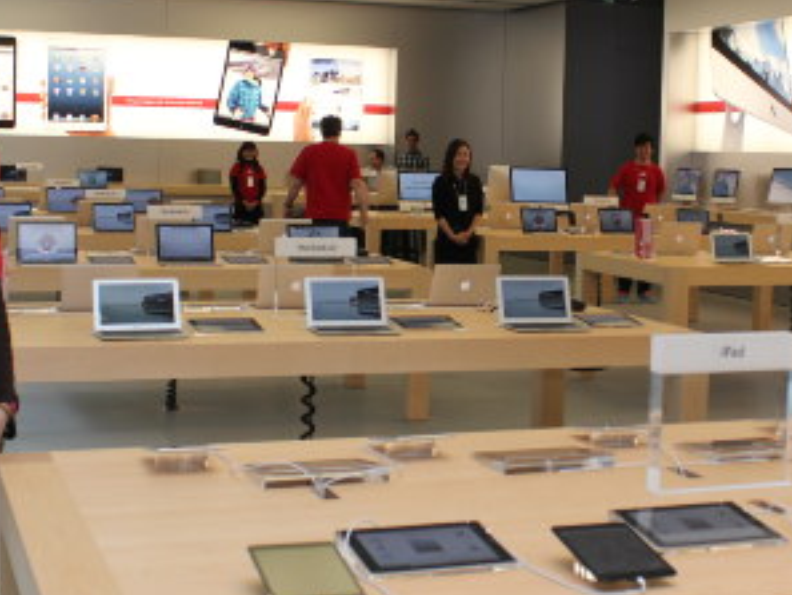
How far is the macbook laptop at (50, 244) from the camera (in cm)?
730.5
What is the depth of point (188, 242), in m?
7.473
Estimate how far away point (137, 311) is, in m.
5.117
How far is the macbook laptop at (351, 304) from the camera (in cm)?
539.5
